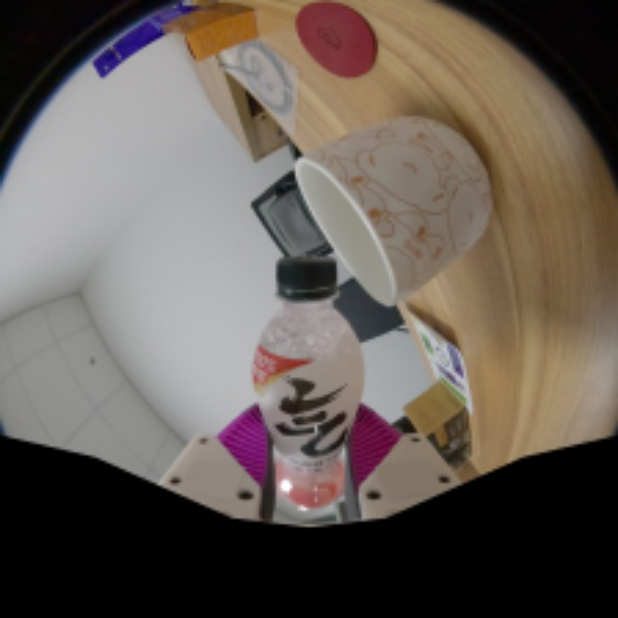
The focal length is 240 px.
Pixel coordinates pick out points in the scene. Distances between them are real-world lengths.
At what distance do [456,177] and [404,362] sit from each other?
180.0 cm

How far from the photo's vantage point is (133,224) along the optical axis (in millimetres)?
1313

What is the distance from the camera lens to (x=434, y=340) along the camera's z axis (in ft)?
1.104

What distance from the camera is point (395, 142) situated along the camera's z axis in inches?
2.99

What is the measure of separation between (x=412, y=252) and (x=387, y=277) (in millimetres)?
61

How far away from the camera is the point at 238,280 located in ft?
4.821

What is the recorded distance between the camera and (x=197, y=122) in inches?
35.93

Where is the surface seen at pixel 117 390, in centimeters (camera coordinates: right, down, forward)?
(-158.7, 67.9, 140.6)

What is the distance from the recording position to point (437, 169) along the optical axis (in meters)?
0.074

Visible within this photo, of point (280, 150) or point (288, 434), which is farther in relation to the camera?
point (280, 150)

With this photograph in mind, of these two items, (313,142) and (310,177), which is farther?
(313,142)

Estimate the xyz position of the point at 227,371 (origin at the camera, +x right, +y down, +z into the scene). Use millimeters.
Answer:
(-583, 447, 1613)

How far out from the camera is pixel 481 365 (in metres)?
0.219

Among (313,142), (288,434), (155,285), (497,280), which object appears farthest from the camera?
(155,285)

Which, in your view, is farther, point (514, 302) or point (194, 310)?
point (194, 310)

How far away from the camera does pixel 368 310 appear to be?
1293 millimetres

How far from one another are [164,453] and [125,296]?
1.332m

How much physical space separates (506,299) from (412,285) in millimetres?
111

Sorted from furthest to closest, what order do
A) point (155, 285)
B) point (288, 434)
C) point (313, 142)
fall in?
point (155, 285) → point (313, 142) → point (288, 434)

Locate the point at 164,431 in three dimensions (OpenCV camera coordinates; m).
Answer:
(-1.307, 1.112, 1.655)

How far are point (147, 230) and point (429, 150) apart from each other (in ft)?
5.874

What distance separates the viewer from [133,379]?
5.270 ft

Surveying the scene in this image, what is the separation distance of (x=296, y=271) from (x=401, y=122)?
8.9cm
